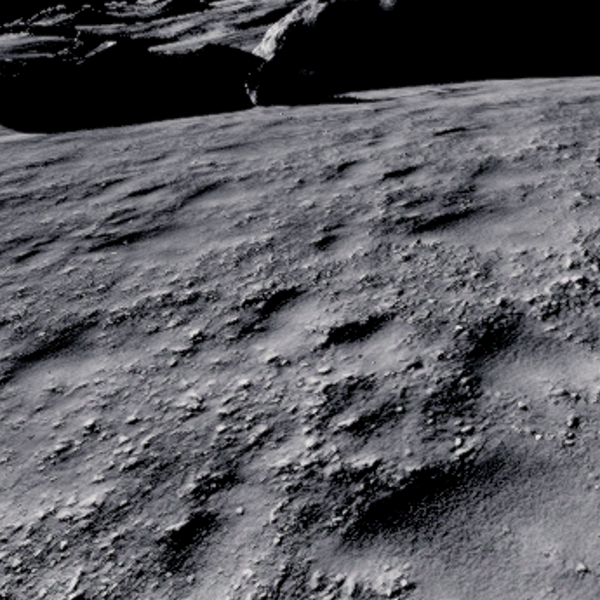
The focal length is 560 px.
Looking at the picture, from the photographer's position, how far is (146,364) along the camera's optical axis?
497 cm

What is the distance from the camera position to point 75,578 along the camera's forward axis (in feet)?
10.1

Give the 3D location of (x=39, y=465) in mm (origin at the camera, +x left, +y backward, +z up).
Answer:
(1889, -4016, -1218)

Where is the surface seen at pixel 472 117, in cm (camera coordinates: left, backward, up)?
(-325, -1083, 333)

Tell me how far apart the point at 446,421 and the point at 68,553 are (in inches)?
99.2

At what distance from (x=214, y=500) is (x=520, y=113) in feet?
31.5

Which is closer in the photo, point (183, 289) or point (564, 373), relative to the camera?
point (564, 373)

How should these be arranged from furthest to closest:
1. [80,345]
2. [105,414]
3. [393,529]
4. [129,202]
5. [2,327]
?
[129,202]
[2,327]
[80,345]
[105,414]
[393,529]

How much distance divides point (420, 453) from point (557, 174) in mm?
5245

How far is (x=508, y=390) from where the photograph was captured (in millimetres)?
3815

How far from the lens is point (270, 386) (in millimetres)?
4349

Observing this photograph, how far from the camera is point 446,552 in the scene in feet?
9.13

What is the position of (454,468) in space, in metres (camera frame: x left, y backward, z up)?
(-0.96, -3.27, -1.05)

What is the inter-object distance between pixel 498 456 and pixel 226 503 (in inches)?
67.7

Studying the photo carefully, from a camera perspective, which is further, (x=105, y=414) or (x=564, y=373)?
(x=105, y=414)

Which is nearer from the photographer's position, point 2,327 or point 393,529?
point 393,529

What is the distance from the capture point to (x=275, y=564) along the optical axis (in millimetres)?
2914

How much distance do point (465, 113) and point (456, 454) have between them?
30.4 feet

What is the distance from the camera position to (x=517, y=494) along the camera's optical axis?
302cm

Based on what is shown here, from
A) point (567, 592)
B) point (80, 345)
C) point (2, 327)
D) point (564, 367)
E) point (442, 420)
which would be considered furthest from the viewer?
point (2, 327)

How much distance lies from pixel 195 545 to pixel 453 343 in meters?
2.51

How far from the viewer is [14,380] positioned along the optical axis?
5123 mm

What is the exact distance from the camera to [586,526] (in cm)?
276
